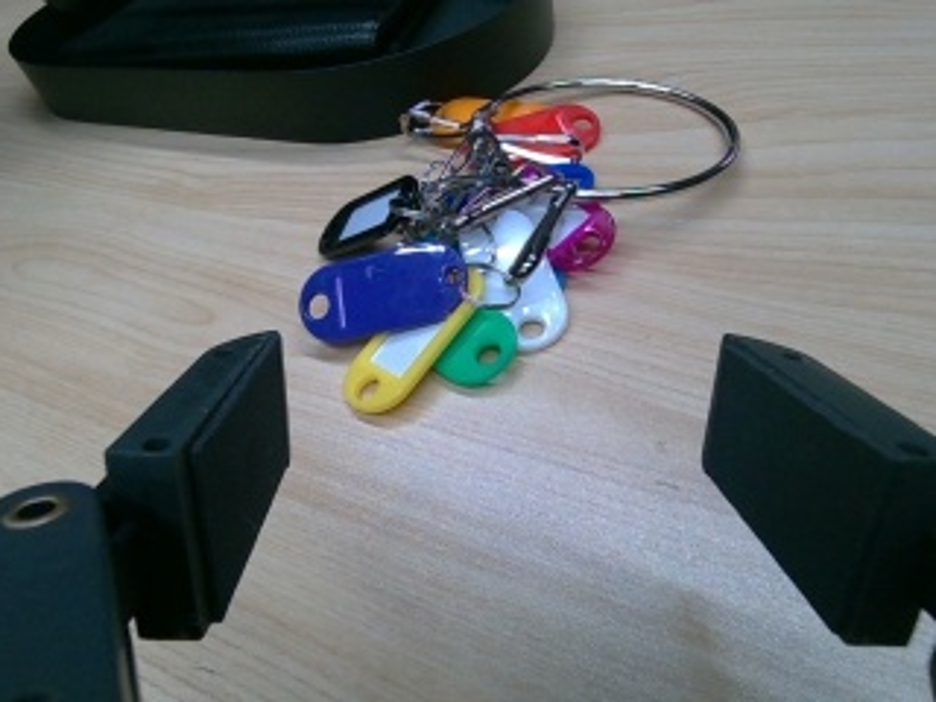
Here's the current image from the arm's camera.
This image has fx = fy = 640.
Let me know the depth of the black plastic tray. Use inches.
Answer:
9.1 inches
